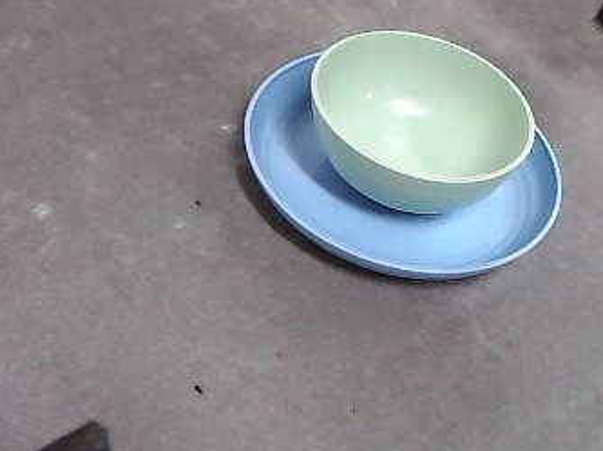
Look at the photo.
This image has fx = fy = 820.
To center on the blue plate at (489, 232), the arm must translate right.
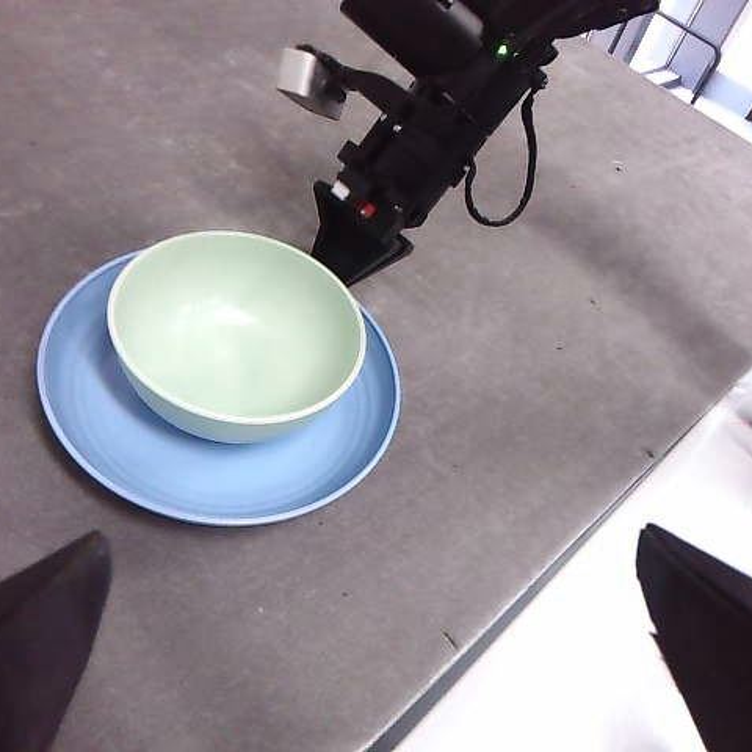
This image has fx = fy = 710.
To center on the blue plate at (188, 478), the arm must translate left.
